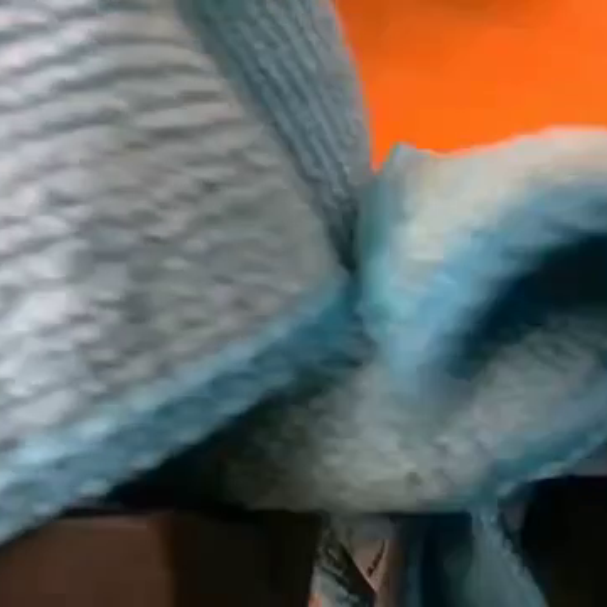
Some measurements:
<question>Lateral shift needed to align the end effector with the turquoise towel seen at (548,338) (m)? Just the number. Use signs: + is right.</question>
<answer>0.013</answer>
